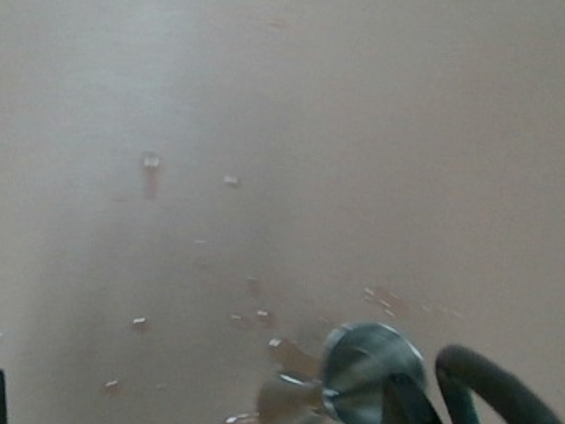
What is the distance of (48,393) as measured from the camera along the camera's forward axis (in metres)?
0.341

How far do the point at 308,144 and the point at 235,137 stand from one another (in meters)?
0.052

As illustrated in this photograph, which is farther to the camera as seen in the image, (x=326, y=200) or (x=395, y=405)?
(x=326, y=200)

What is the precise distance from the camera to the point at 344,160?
1.481 feet

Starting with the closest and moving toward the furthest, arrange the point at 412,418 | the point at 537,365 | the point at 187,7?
the point at 412,418
the point at 537,365
the point at 187,7

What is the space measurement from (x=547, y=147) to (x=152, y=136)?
1.005 ft

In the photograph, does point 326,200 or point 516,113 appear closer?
point 326,200

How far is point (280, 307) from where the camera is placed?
1.304 feet

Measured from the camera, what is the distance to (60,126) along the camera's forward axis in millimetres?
399

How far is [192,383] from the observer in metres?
0.365

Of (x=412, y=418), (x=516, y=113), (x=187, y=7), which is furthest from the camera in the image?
(x=516, y=113)

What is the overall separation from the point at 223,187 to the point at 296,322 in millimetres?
97

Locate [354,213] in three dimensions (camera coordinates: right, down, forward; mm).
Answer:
(47, 0, 438)

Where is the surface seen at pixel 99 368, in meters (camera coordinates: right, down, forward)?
(-0.101, 0.086, 0.353)

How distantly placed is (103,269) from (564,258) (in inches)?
12.66

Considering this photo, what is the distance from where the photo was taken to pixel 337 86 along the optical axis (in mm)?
474

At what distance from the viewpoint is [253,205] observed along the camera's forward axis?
16.46 inches

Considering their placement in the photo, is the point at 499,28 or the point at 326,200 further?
the point at 499,28

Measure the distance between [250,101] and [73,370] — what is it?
0.213 meters

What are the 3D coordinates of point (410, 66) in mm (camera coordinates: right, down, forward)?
(99, -114, 503)

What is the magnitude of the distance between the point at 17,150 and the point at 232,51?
168mm

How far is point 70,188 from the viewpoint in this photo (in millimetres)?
385

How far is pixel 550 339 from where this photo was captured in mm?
445
